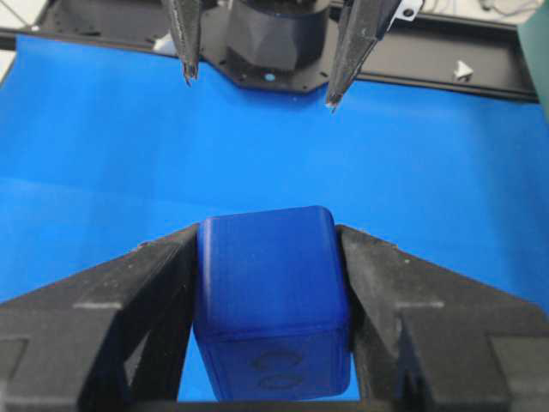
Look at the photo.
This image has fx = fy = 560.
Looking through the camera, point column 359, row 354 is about 12.4 centimetres away.
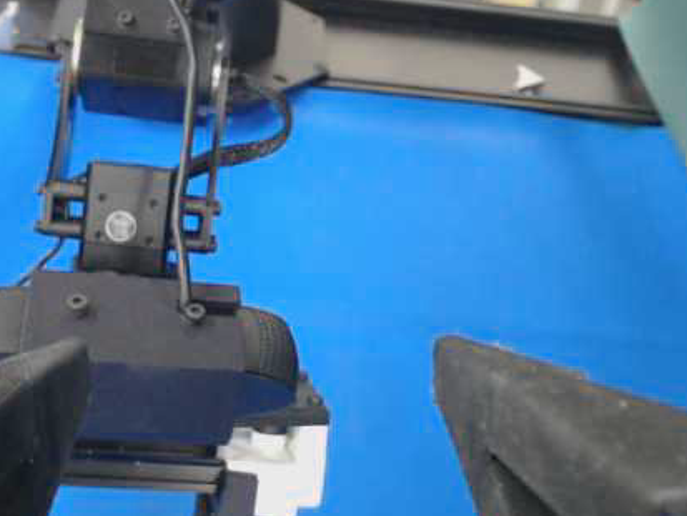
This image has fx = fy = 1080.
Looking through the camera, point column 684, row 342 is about 62.2 centimetres away.
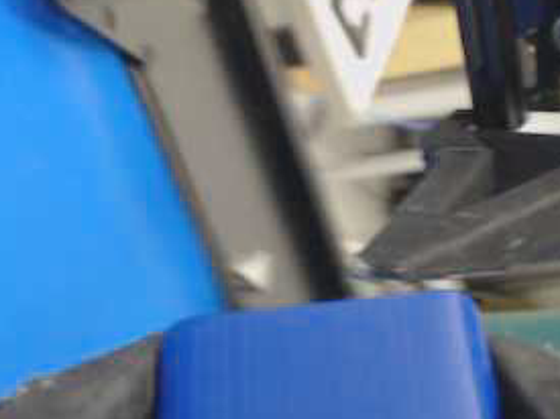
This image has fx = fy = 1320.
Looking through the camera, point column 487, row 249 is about 28.6 centimetres away.
